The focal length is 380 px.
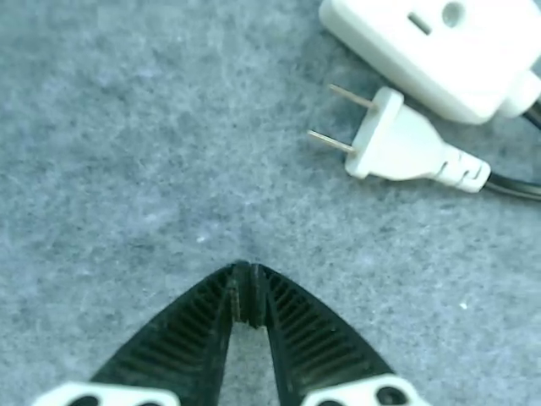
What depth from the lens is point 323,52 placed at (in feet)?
0.344

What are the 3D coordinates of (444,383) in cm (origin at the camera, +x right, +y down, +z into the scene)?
(5.7, 6.2, 13.2)

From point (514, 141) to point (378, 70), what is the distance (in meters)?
0.046

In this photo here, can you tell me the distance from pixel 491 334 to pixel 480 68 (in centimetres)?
8.8

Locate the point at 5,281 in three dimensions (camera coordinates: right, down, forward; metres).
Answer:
(-0.087, 0.024, 0.120)

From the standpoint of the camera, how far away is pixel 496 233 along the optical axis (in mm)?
120

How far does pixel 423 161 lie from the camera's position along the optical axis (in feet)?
0.339

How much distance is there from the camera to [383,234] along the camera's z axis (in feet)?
0.390

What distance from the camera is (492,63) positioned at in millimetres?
89

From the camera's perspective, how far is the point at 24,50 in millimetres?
102

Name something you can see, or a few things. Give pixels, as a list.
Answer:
- cable-cropped plug (397, 144)

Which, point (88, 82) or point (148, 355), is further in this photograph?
point (88, 82)

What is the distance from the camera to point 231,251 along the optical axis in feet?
0.389

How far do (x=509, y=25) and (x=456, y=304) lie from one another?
8.3 centimetres

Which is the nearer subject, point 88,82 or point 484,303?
point 88,82

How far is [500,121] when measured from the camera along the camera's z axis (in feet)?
0.365

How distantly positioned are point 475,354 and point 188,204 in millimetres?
108

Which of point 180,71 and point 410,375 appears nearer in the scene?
point 180,71
